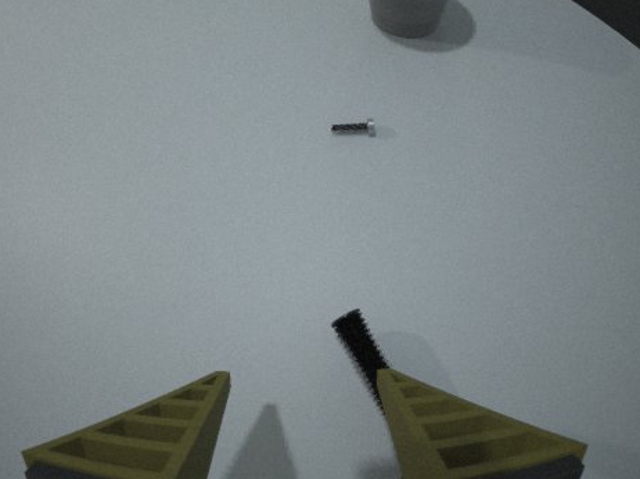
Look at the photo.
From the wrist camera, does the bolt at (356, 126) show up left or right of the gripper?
Right.
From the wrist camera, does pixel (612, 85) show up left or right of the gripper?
Right.
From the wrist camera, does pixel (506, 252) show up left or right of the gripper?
Right.
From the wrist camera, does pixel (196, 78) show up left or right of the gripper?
Left.
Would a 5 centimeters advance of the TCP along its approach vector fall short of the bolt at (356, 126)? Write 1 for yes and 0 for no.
1
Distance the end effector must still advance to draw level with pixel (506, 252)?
7.4 centimeters.
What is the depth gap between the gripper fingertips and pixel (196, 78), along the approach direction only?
15.6 centimeters.
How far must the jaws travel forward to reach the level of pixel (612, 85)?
12.1 centimeters.
